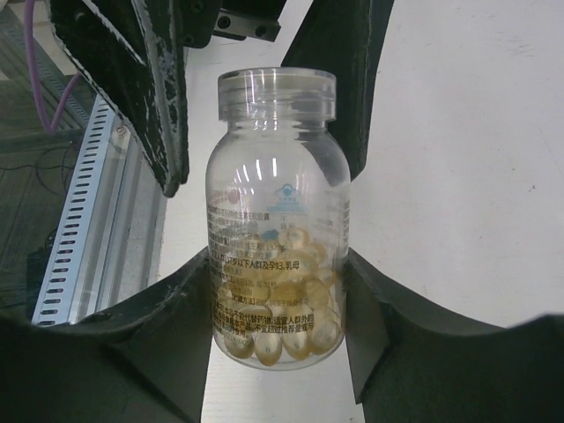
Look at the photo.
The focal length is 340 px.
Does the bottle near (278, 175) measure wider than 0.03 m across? yes
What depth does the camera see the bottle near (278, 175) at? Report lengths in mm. Depth: 100 mm.
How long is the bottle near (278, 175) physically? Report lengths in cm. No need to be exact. Maybe 9 cm.
